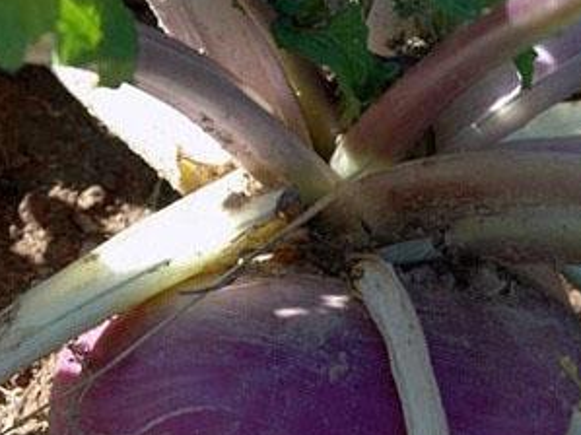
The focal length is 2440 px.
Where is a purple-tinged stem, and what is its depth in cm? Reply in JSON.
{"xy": [228, 115], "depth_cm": 43.5}
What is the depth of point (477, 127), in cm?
46.4
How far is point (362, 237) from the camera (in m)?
0.463
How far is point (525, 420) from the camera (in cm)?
45.5
